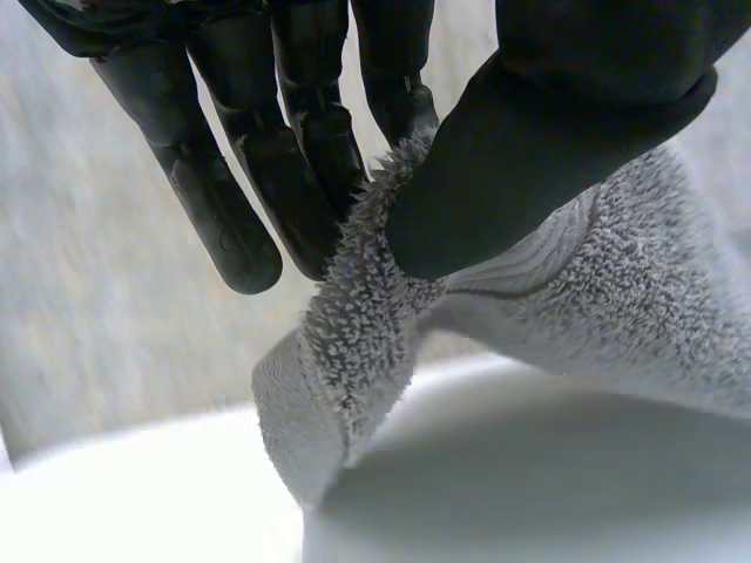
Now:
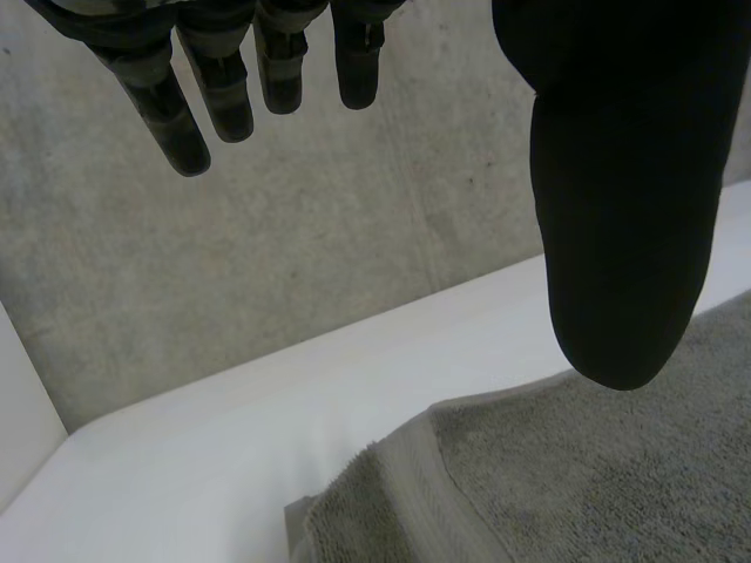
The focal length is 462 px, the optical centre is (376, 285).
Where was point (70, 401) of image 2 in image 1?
[22, 424]
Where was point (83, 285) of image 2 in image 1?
[65, 291]
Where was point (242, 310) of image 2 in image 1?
[241, 346]
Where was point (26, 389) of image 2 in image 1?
out of view
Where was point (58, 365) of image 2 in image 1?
[16, 379]
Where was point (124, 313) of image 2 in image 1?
[106, 330]
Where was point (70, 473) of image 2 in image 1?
out of view
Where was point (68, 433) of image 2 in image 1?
[11, 462]
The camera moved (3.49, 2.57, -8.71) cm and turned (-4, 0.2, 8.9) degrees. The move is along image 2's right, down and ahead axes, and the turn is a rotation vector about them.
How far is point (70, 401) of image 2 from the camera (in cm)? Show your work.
Match in image 1: (22, 424)
Lens distortion: small
Without the rotation = (22, 424) rotated by (4, -0.2, -8.9) degrees = (50, 442)
Disparity in y = 442 - 401 = 41 px
Pixels from centre = 442 - 285 = 157 px
Depth = (focal length × move down - pixels from centre × move ahead) / disparity = (462 × 2.57 - 157 × (-8.71)) / 41 = (1187.34 - (-1367.47)) / 41 = 2554.81 / 41 = 62.3 cm
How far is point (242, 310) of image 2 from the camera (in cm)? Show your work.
Match in image 1: (241, 346)
Lens distortion: small
Without the rotation = (241, 346) rotated by (4, -0.2, -8.9) degrees = (249, 334)
Disparity in y = 334 - 310 = 24 px
Pixels from centre = 334 - 285 = 49 px
Depth = (focal length × move down - pixels from centre × move ahead) / disparity = (462 × 2.57 - 49 × (-8.71)) / 24 = (1187.34 - (-426.79)) / 24 = 1614.13 / 24 = 67.3 cm
